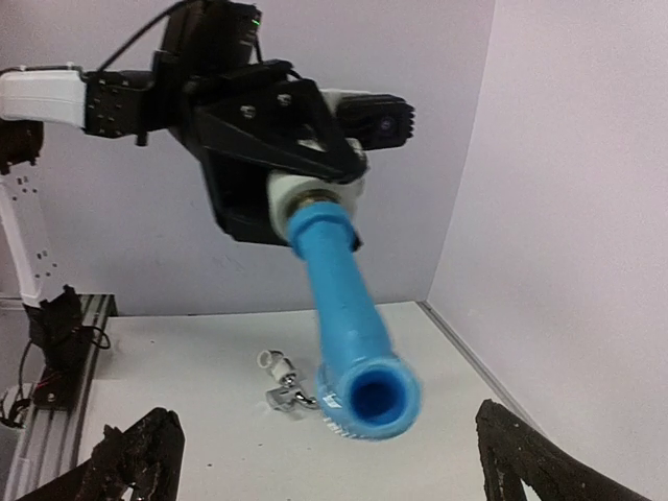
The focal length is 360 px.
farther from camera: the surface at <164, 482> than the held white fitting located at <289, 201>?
Nope.
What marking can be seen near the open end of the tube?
Pale white lettering
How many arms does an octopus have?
An octopus has eight arms.
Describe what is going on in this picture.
A black and white robot arm reaches in from the left, and its gripper holds a white fitting with a long blue tube pointing toward the camera. Below it is a plain white surface with a small white and silver item lying on it, and pale walls stand behind. Two dark gripper fingers show at the bottom edge of the view.
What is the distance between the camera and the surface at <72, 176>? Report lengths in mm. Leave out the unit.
526
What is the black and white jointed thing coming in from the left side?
A robot arm
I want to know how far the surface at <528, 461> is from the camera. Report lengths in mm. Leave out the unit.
65
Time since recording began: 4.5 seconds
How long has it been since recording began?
It has been 4.5 seconds since recording began.
